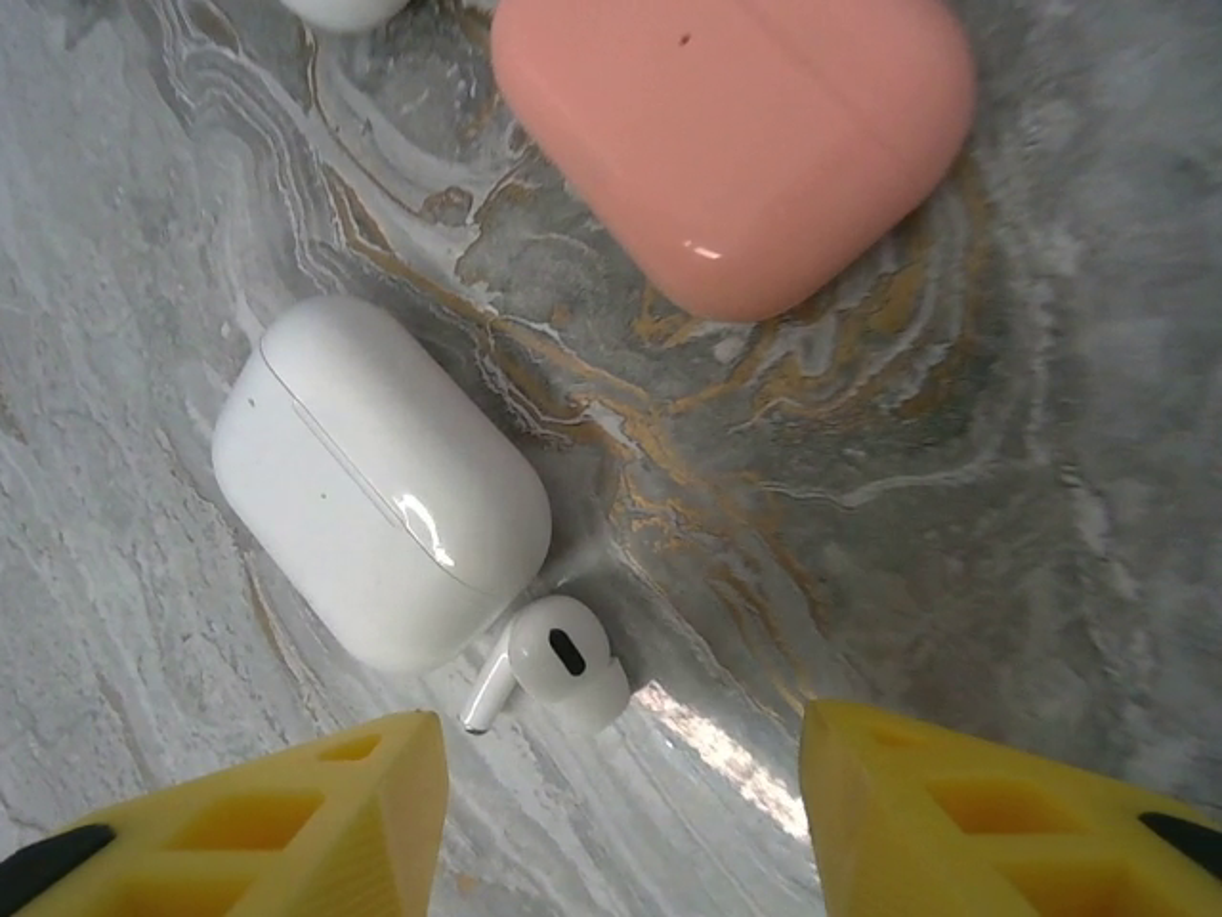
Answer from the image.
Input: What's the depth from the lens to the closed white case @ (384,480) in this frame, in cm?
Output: 10.9
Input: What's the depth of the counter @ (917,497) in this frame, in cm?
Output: 10.0
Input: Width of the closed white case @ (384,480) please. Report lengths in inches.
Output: 2.2
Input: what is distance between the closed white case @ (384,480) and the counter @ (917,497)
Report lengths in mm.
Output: 75
